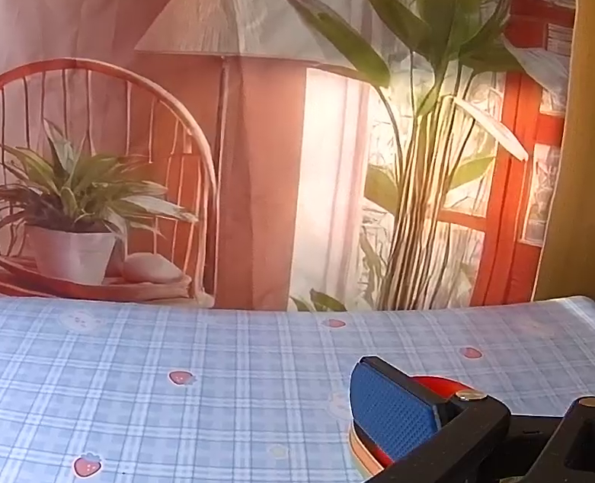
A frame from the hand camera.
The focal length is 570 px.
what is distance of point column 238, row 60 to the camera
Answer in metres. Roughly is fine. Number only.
0.71

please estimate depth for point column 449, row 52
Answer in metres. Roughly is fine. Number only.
0.72

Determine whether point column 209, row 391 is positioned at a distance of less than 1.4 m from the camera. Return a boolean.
true

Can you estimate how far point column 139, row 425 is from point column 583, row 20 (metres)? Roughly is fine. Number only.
0.79

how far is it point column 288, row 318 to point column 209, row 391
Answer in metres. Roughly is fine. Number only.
0.19

